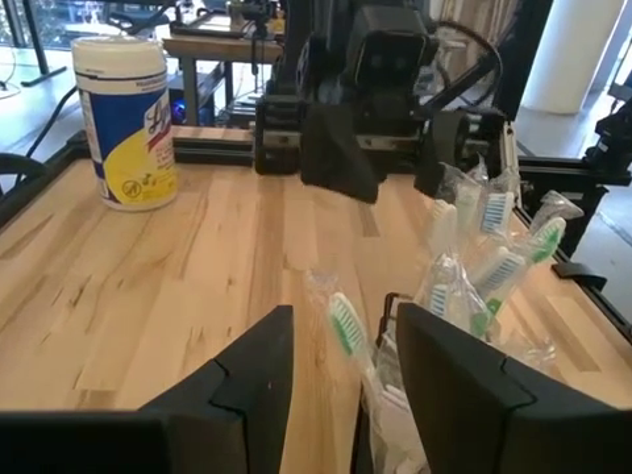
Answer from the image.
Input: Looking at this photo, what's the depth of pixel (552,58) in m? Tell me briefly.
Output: Measured from the camera, pixel (552,58) is 4.04 meters away.
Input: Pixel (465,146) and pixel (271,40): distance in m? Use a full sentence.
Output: The real-world distance between pixel (465,146) and pixel (271,40) is approximately 1.81 meters.
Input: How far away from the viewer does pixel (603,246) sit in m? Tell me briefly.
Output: The z-distance from the camera to pixel (603,246) is 2.35 meters.
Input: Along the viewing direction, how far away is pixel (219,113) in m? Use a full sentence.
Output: As far as I can tell, pixel (219,113) is 2.86 meters from the camera.
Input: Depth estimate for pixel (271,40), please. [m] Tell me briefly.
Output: Along the camera's viewing axis, pixel (271,40) is 1.90 meters out.
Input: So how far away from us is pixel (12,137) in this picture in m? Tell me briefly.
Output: Pixel (12,137) is at a depth of 2.89 meters.
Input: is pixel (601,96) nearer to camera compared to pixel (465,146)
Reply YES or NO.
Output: NO
